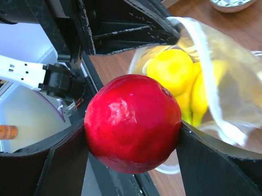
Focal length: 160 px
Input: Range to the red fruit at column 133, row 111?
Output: 9.5 cm.
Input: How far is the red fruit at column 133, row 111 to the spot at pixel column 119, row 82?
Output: 2.4 cm.
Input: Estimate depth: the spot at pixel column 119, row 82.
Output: 10.8 cm.
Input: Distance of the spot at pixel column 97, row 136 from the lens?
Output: 9.9 cm.
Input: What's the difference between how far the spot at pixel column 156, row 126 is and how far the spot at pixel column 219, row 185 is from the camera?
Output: 2.9 cm.
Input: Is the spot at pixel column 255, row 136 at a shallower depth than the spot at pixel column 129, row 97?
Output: No.
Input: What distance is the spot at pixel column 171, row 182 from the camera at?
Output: 36.2 cm.
